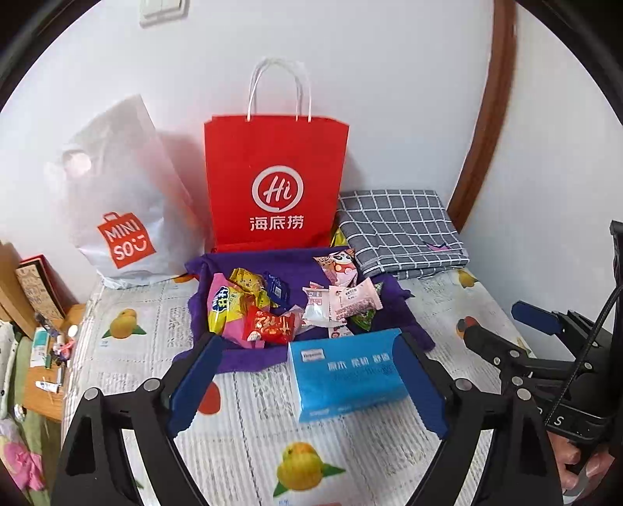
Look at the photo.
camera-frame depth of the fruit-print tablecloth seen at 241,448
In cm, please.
21.5
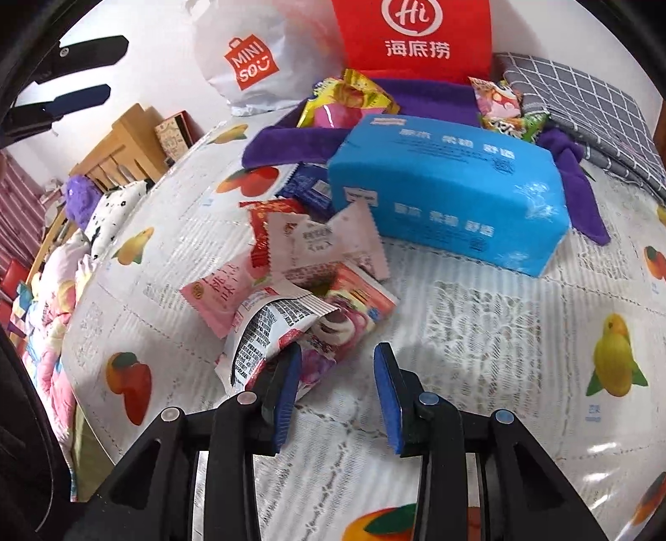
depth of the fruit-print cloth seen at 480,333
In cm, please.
12.9
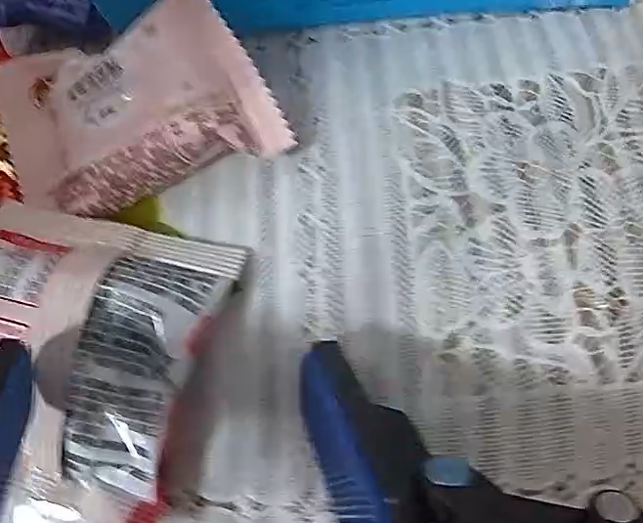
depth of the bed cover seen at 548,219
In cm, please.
13.2
